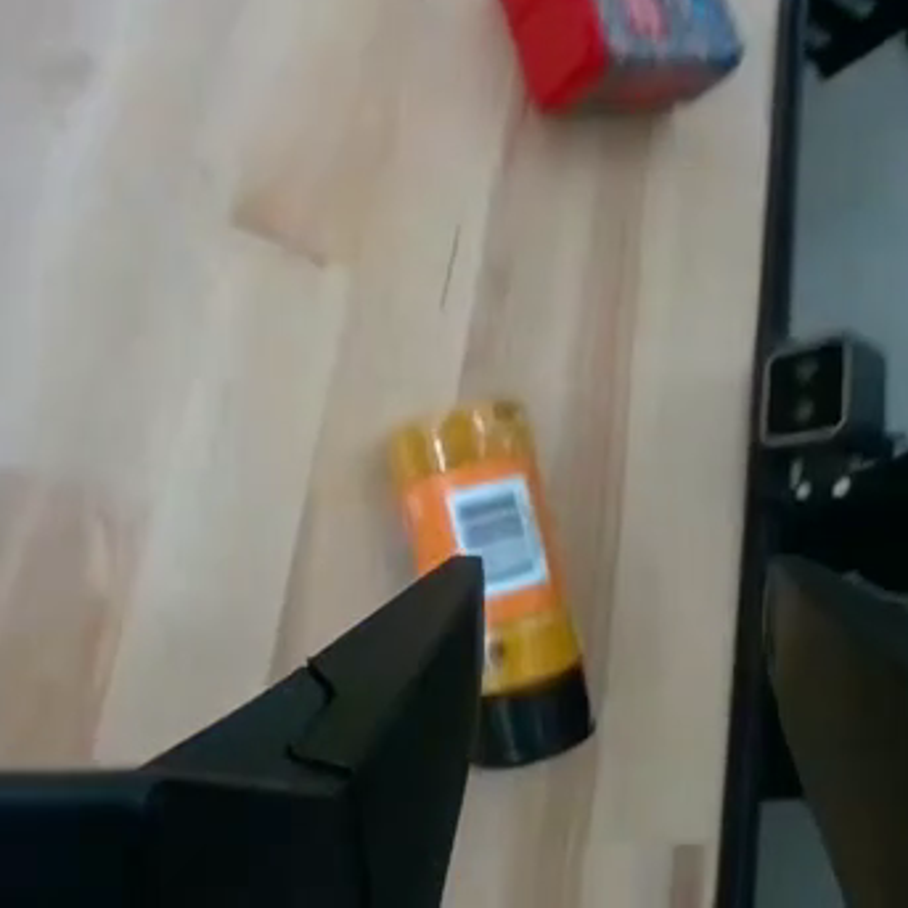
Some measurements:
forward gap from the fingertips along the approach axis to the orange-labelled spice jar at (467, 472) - 14.4 centimeters
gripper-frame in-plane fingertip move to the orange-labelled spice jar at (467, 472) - 3.6 centimeters left; 4.2 centimeters down
